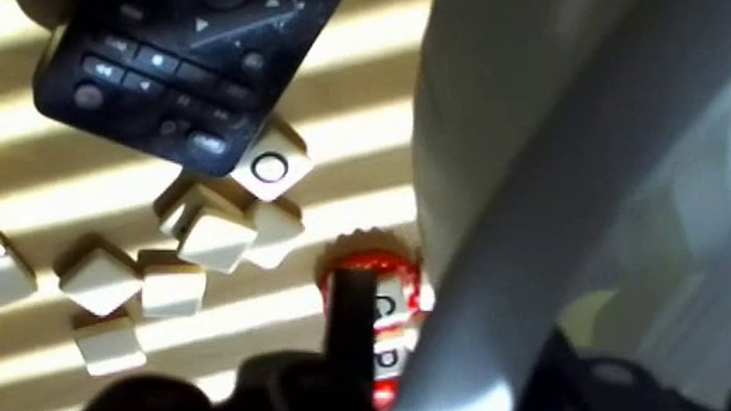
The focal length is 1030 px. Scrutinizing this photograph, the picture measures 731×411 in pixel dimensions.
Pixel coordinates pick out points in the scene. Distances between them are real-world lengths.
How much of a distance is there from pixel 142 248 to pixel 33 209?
0.04 meters

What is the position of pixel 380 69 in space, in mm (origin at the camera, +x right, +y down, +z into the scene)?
(4, -37, 286)

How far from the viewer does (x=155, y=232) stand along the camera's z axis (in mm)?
305

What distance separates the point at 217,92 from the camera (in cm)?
24.9

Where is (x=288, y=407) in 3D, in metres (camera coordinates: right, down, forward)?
(-0.009, 0.024, 0.121)

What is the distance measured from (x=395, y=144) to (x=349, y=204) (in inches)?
0.98

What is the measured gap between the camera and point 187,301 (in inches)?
12.63

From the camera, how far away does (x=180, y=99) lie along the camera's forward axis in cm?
24.8

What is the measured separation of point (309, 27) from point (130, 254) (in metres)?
0.10

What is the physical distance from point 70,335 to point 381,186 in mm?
111

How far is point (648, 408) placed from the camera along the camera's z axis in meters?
0.13

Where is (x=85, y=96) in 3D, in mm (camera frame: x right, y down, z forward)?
(-67, -26, 240)

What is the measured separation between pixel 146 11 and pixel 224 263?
0.10 meters

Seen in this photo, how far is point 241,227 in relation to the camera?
0.30 m

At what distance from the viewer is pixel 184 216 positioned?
299 millimetres

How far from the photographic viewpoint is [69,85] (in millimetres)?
238

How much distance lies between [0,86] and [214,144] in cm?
6.0

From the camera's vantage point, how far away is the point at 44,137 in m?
0.28
